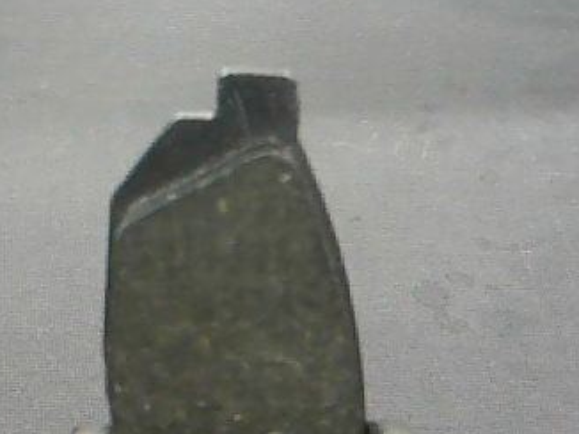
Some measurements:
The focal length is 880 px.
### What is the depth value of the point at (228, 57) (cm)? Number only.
72.8

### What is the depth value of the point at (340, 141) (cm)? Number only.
61.3

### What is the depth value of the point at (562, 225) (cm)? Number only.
52.3

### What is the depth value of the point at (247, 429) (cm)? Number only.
11.5

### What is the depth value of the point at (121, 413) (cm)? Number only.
11.4

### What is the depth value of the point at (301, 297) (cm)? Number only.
11.4

